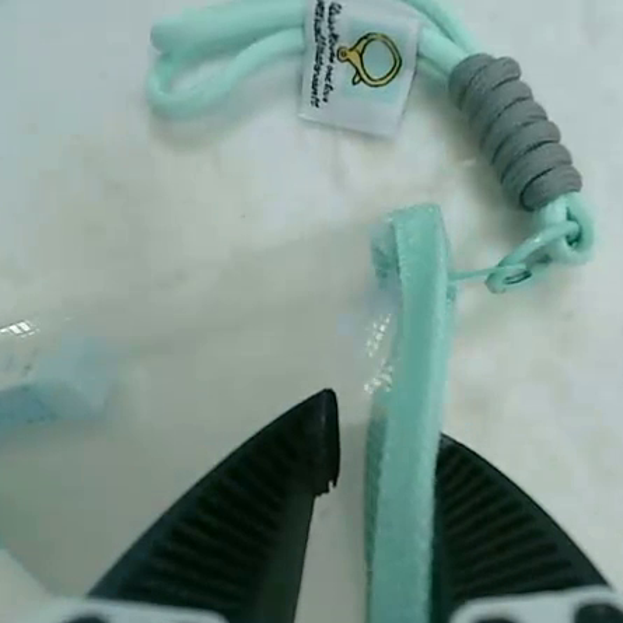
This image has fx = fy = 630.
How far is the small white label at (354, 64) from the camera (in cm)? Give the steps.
Actual size ≈ 2.9 cm
Edges: (305, 59), (413, 71)
Size in the image = √((413 − 305)² + (71 − 59)²) = 109 px
Depth = focal length × actual size ÷ size in the image = 630 × 2.9 ÷ 109 = 16.8 cm
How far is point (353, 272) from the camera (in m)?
0.160
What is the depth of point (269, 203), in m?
0.169
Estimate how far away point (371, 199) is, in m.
0.166
